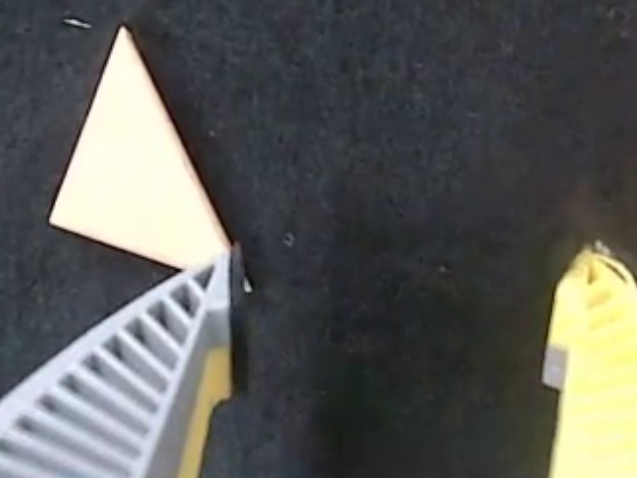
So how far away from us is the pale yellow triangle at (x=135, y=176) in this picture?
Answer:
About 14.4 centimetres.
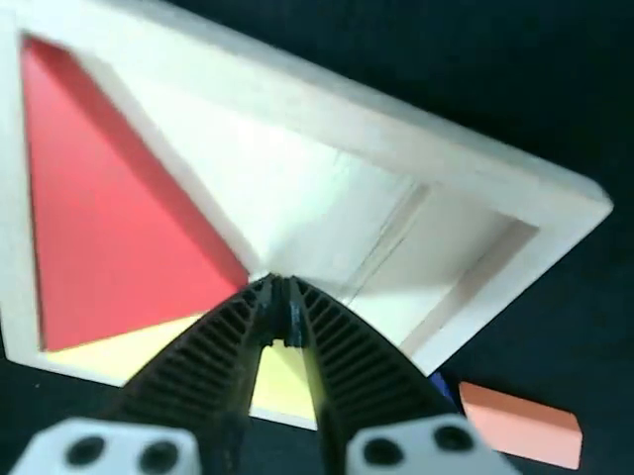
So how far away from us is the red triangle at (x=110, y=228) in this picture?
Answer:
About 10.2 centimetres.
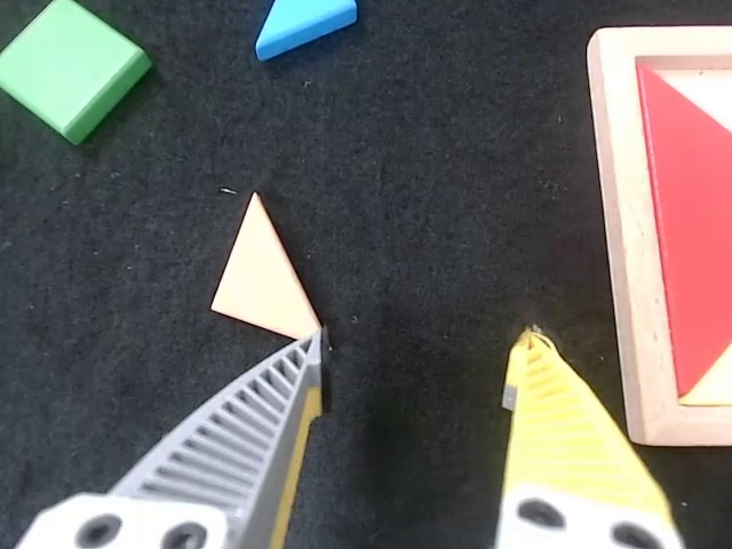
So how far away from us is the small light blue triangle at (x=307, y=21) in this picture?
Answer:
About 16.0 centimetres.
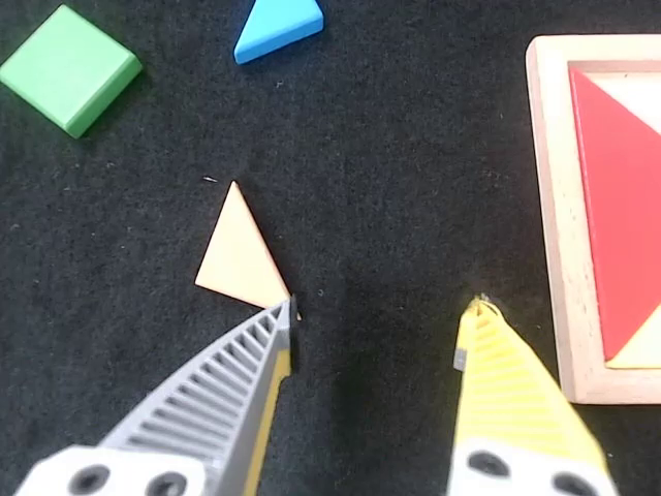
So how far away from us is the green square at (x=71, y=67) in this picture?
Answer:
About 15.9 centimetres.
